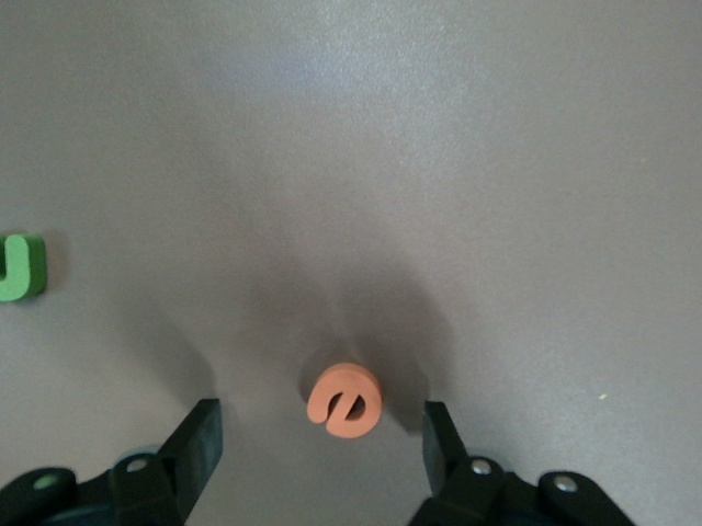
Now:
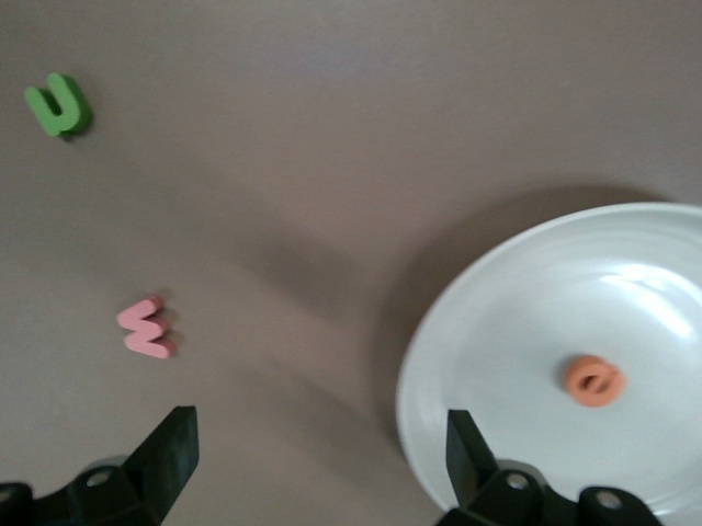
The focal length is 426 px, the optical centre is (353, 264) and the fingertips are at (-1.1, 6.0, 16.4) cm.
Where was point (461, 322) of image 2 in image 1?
out of view
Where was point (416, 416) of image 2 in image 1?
out of view
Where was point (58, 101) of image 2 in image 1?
[10, 262]
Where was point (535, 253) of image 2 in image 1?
out of view
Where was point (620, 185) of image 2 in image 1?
out of view
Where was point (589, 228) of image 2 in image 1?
out of view
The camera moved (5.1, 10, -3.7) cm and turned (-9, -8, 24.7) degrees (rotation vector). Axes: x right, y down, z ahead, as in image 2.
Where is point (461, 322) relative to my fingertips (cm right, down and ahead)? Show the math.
Same point in image 1: out of view, so can't triangulate
Depth by eye ~ 21.3 cm
Right of the camera = (x - centre x) * depth / focal length = (461 - 353) * 21.3 / 426 = 5.4 cm
Down from the camera = (y - centre y) * depth / focal length = (322 - 264) * 21.3 / 426 = 2.9 cm
From the fingertips = (right, down, depth) - fingertips = (5.4, 2.9, 21.3) - (-1.1, 6.0, 16.4) = (6.5, -3.1, 4.9) cm
Would closing now pinch that exact spot? no
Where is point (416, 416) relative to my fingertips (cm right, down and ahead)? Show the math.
Same point in image 1: out of view, so can't triangulate
Depth by eye ~ 22.4 cm
Right of the camera = (x - centre x) * depth / focal length = (416 - 353) * 22.4 / 426 = 3.3 cm
Down from the camera = (y - centre y) * depth / focal length = (416 - 264) * 22.4 / 426 = 8.0 cm
From the fingertips = (right, down, depth) - fingertips = (3.3, 8.0, 22.4) - (-1.1, 6.0, 16.4) = (4.4, 2.0, 6.0) cm
Would closing now pinch that exact spot? no
